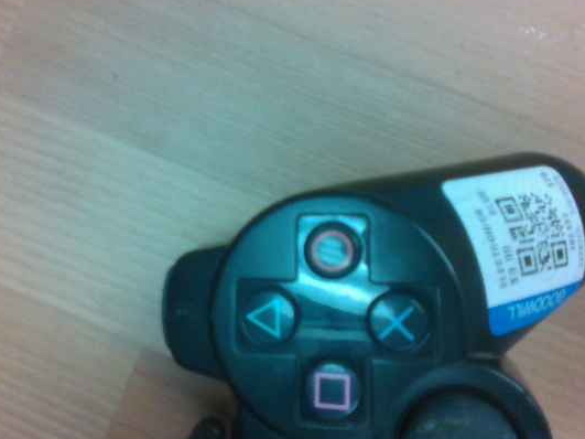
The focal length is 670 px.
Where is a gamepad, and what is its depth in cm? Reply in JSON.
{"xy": [374, 323], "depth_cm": 11.8}
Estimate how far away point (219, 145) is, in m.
0.17
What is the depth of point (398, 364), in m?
0.12
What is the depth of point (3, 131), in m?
0.17
